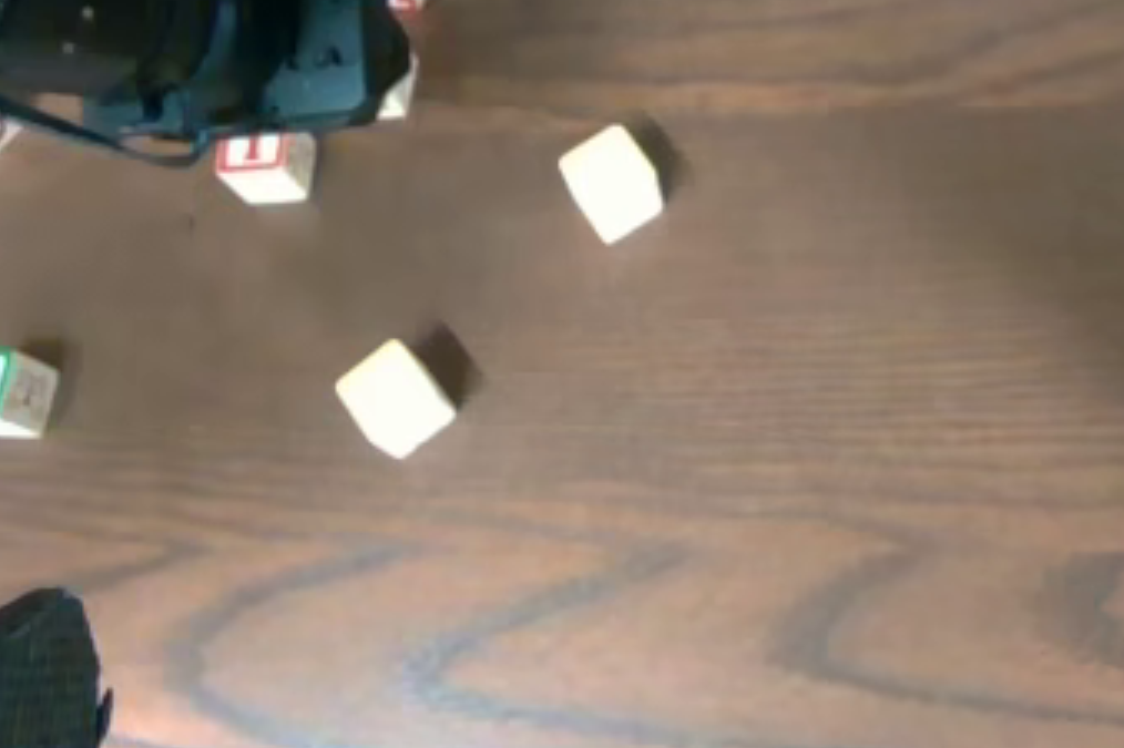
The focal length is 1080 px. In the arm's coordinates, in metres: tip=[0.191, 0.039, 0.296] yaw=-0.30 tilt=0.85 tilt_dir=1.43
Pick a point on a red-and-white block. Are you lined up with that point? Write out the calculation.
Red-and-white block: at (287, 167)
Going straight down, the gripper lands at: (756, 720)
Error right in the picture: about -0.187 m
Error up in the picture: about 0.215 m
Picture right, in the arm's axes = (cos(yaw), sin(yaw)) = (cos(-0.30), sin(-0.30)) = (0.955, -0.296)
Picture up, in the arm's axes = (-sin(yaw), cos(yaw)) = (0.296, 0.955)
Move = error right * picture right + error up * picture up = -0.187 * (0.955, -0.296) + 0.215 * (0.296, 0.955) = (-0.115, 0.261) m
Goal = tip + move = (0.191, 0.039) + (-0.115, 0.261) = (0.076, 0.300) m
Length of the move = sqrt((-0.115)^2 + 0.261^2) = 0.285 m
Lined up (within 0.02 m)? 0.285 >= 0.02, so no
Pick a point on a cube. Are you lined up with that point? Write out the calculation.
Cube: at (397, 400)
Going straight down, the gripper lands at: (756, 720)
Error right in the picture: about -0.128 m
Error up in the picture: about 0.110 m
Picture right, in the arm's axes = (cos(yaw), sin(yaw)) = (cos(-0.30), sin(-0.30)) = (0.955, -0.296)
Picture up, in the arm's axes = (-sin(yaw), cos(yaw)) = (0.296, 0.955)
Move = error right * picture right + error up * picture up = -0.128 * (0.955, -0.296) + 0.110 * (0.296, 0.955) = (-0.090, 0.143) m
Goal = tip + move = (0.191, 0.039) + (-0.090, 0.143) = (0.101, 0.182) m
Length of the move = sqrt((-0.090)^2 + 0.143^2) = 0.169 m
Lined up (within 0.02 m)? 0.169 >= 0.02, so no
